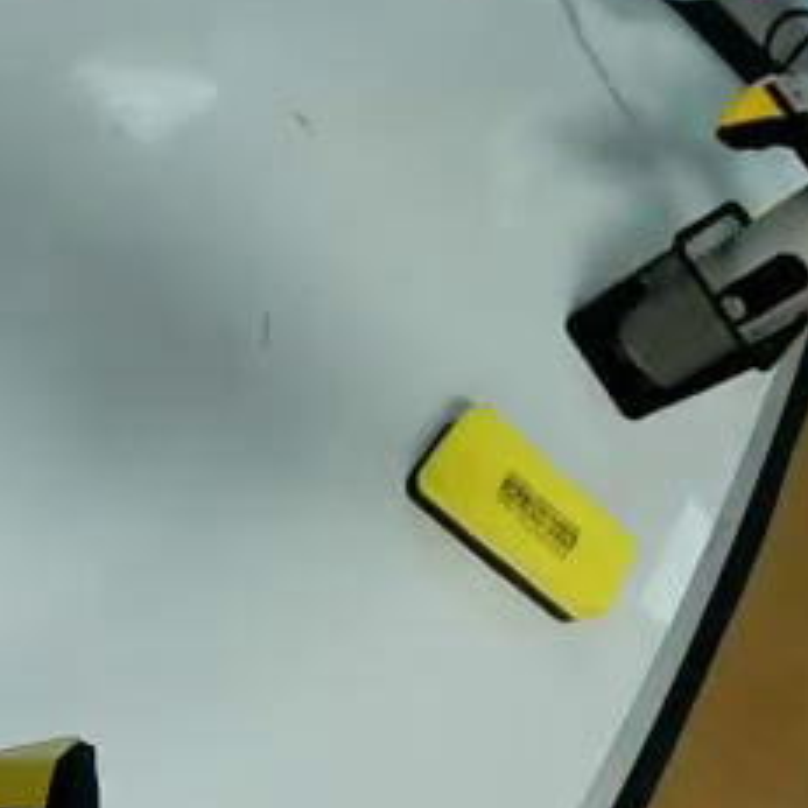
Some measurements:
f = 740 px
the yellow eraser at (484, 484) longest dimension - 113 mm
